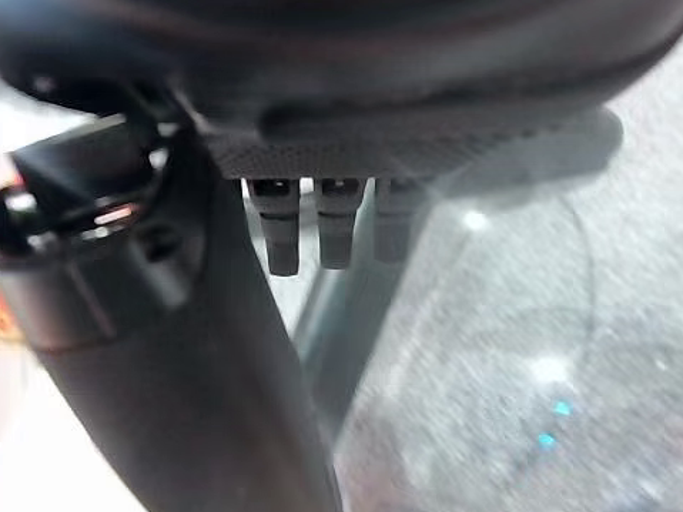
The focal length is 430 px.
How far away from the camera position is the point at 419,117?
6.2 centimetres

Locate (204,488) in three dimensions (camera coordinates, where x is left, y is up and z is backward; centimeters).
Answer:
(2.6, -4.4, -7.6)

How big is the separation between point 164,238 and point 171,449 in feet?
0.12

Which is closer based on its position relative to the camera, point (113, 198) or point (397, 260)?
point (113, 198)

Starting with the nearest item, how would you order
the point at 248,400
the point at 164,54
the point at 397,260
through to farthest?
1. the point at 164,54
2. the point at 248,400
3. the point at 397,260

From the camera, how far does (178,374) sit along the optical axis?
0.211 ft

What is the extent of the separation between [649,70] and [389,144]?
34 millimetres

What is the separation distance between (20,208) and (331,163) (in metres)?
0.05

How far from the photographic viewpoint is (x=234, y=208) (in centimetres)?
7.1

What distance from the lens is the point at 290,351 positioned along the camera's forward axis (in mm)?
85

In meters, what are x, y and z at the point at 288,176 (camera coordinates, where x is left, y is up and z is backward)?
(0.010, 0.014, -0.079)

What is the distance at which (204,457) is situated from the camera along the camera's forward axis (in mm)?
73

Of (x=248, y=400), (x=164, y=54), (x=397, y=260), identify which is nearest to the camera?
(x=164, y=54)

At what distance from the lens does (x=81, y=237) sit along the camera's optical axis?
55mm

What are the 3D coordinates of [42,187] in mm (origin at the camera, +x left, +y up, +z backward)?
(40, 9, -56)

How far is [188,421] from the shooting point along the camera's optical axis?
68 millimetres

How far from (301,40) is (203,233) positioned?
0.03 metres

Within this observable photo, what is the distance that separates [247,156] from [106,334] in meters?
0.04

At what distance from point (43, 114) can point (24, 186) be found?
0.01 meters

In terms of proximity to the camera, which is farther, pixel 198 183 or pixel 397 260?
pixel 397 260

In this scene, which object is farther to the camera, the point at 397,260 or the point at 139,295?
the point at 397,260

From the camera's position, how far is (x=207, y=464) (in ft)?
0.24

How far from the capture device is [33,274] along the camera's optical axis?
0.171 ft
